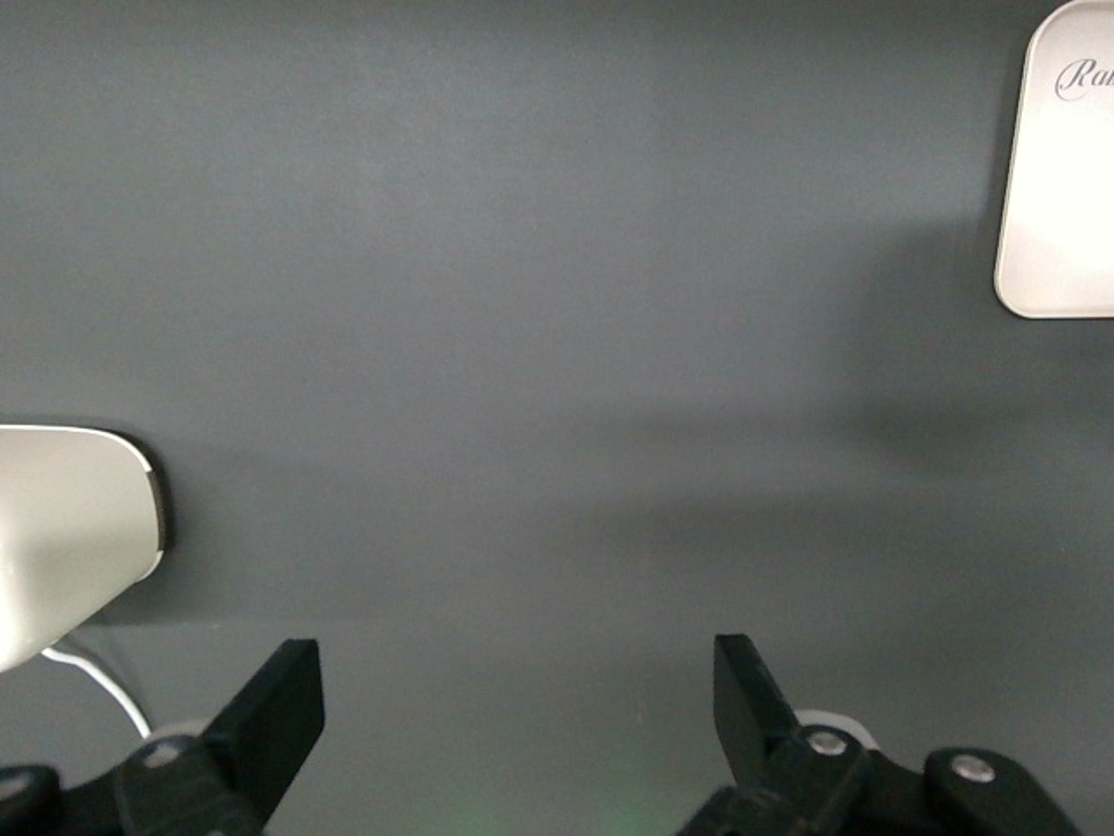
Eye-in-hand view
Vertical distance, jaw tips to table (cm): 38.5
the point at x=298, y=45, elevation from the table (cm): 0.0
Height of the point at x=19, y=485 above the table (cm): 11.1
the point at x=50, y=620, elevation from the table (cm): 13.3
